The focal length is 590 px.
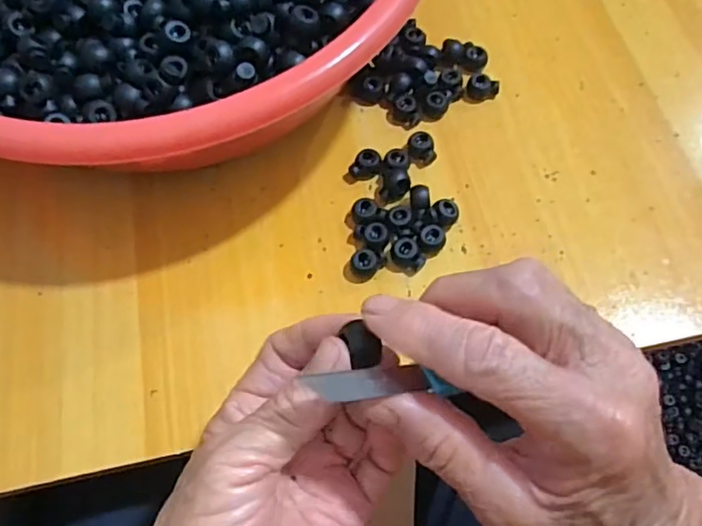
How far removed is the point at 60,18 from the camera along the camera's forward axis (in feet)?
1.101

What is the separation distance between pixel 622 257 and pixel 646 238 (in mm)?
22

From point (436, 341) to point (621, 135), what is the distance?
11.35 inches

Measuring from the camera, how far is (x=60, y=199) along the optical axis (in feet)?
1.301

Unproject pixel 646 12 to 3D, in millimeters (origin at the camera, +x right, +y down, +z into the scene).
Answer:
(227, -192, 446)

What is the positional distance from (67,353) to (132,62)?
17.3cm

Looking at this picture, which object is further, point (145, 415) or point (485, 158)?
point (485, 158)

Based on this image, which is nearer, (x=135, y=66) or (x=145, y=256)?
(x=135, y=66)

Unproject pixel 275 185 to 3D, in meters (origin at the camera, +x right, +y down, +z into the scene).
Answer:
(-0.050, -0.052, 0.394)

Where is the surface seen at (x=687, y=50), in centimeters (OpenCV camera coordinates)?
(24.7, -15.6, 42.4)

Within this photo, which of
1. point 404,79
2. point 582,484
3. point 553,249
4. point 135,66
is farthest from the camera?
point 404,79

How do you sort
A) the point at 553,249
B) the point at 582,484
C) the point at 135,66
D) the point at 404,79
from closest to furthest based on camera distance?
the point at 582,484 < the point at 135,66 < the point at 553,249 < the point at 404,79

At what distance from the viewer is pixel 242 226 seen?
384mm

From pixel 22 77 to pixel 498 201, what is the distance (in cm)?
28.7

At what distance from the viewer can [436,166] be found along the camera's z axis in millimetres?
393

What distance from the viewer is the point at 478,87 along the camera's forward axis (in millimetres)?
409

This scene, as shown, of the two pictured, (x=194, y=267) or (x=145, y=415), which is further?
(x=194, y=267)

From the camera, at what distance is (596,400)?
0.570 feet

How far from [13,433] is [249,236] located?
0.571 ft

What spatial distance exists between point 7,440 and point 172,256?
0.449 feet

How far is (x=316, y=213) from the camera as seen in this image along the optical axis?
1.264 ft

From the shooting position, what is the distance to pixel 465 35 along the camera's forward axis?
443 millimetres

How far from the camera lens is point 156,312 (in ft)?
1.183
